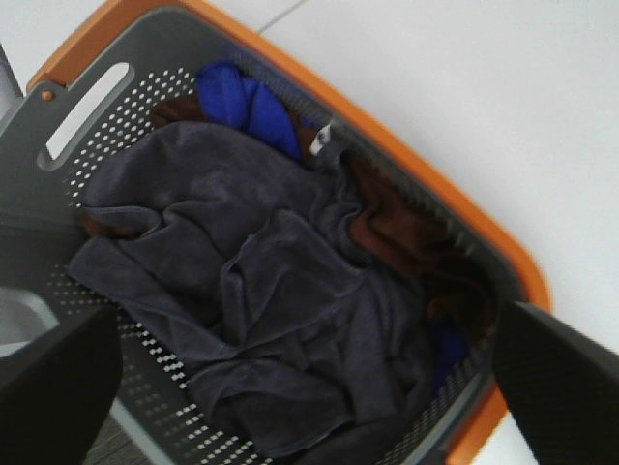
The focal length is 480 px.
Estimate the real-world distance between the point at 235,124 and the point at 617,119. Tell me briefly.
roughly 13.2in

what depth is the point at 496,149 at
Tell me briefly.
Looks like 17.6in.

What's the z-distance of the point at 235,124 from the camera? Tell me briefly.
16.6in from the camera.

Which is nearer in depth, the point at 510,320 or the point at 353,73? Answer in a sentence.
The point at 510,320 is closest.

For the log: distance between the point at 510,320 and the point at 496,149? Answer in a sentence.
I get 14.4in.

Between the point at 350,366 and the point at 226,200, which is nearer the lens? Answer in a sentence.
The closer one is the point at 350,366.

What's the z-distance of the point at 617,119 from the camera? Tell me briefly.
Maybe 16.7in.

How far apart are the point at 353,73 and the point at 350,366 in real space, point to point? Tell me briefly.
11.5in

